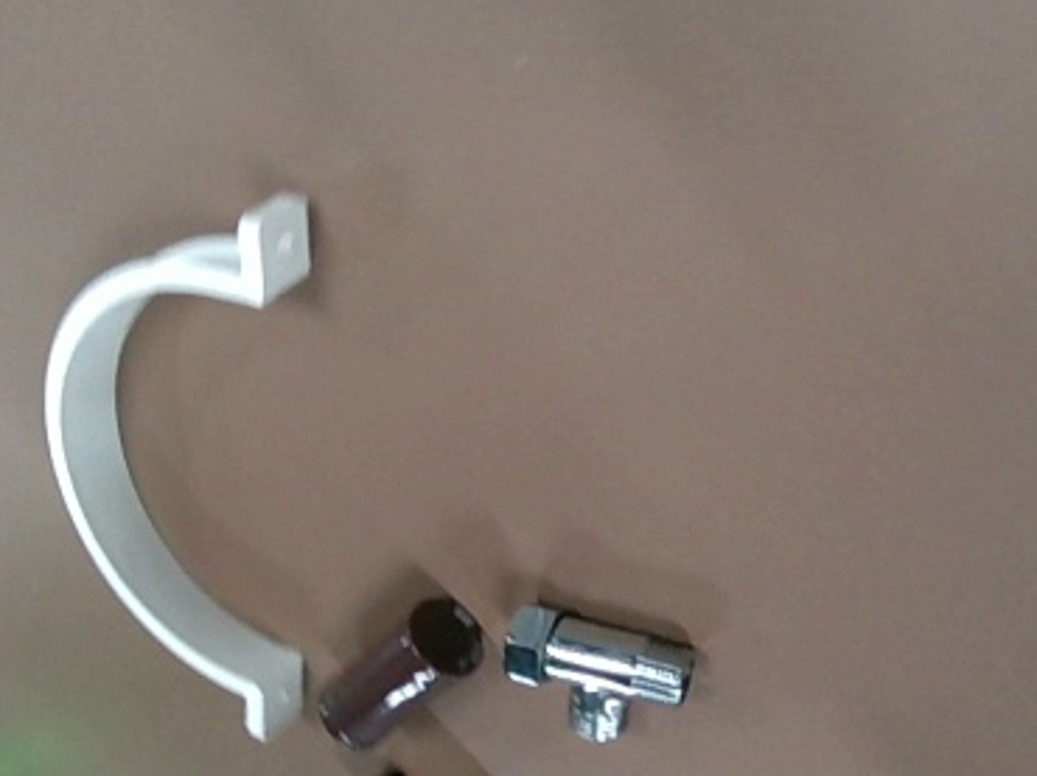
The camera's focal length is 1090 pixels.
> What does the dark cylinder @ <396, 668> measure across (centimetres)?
Approximately 2.4 centimetres.
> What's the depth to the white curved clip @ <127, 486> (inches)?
Approximately 15.7 inches.
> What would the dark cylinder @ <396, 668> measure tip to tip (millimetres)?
Approximately 67 millimetres.
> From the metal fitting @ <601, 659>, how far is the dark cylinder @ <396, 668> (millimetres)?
Approximately 73 millimetres.
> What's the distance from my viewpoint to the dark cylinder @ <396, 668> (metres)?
Approximately 0.361 metres.
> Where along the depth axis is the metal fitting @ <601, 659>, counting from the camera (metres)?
Approximately 0.339 metres.
